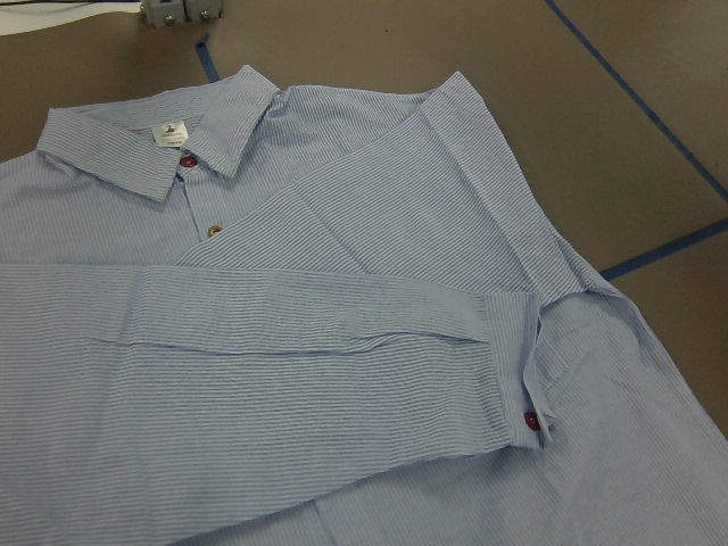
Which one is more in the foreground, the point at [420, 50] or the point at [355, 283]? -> the point at [355, 283]
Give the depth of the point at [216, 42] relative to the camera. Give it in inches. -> about 19.2 inches
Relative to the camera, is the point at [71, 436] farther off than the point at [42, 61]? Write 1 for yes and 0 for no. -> 0
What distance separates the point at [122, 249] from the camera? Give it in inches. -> about 14.6 inches
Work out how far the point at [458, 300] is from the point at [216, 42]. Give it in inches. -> about 12.9 inches
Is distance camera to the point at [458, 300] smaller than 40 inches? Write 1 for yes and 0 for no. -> 1
